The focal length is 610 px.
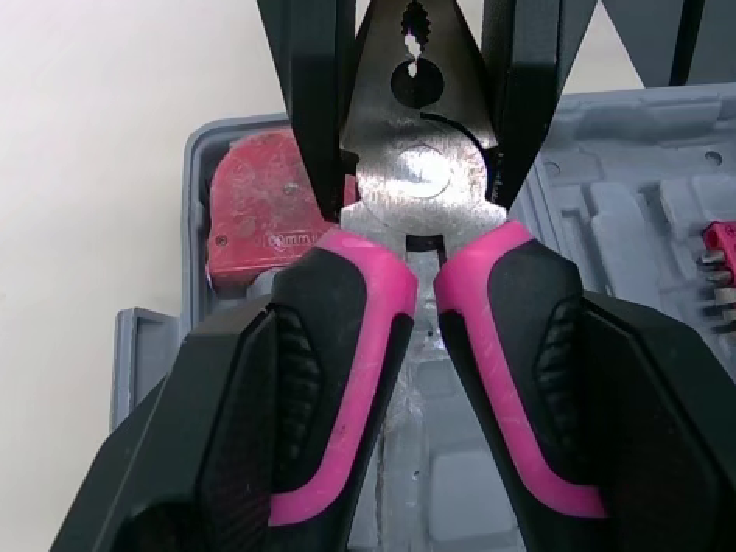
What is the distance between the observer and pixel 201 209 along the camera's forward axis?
9.24 inches

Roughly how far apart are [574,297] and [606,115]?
0.18m

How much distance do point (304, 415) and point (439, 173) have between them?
4.4 centimetres

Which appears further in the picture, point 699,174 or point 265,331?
point 699,174

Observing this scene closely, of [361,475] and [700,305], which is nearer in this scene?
[361,475]

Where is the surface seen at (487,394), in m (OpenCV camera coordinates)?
(0.016, 0.016, 0.084)

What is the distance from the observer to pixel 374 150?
0.10m

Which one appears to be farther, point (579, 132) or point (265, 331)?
point (579, 132)

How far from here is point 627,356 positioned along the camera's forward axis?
0.231 feet

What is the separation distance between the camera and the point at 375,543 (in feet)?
0.64

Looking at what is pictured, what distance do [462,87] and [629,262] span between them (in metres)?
0.14

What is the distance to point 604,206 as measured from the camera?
0.765ft

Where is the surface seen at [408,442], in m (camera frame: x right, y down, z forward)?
(0.013, 0.056, 0.207)

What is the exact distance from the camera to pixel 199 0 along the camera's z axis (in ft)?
1.00

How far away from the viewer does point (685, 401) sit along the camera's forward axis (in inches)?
2.42

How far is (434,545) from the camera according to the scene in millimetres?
196

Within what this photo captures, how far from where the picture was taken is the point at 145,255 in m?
0.24

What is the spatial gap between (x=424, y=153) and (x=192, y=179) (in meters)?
0.16

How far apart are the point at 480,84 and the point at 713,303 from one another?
16.4 cm

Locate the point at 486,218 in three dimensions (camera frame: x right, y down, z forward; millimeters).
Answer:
(19, -9, 96)

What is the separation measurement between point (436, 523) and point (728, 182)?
0.570 feet
